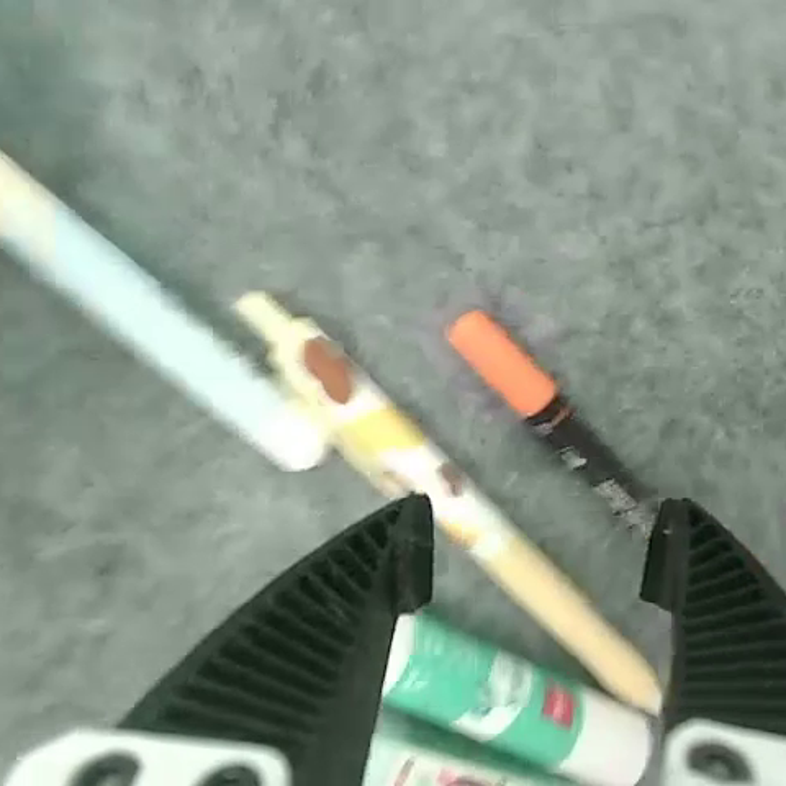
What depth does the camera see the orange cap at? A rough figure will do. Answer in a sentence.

It's about 176 mm away.

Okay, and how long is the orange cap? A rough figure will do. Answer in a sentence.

That's around 30 mm.

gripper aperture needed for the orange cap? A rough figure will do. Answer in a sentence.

It measures about 11 mm.

